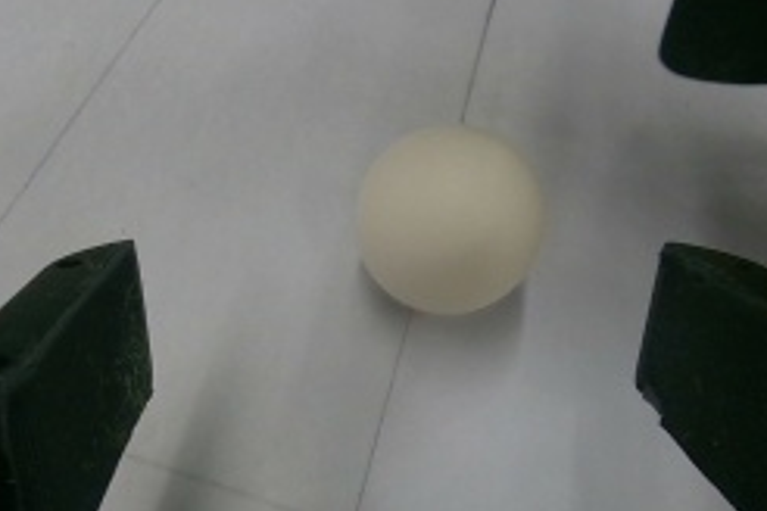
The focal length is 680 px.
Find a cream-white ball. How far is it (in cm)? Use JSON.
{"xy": [450, 219], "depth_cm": 13.0}
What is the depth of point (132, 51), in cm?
18.2
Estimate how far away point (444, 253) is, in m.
0.133
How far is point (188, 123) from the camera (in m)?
0.174
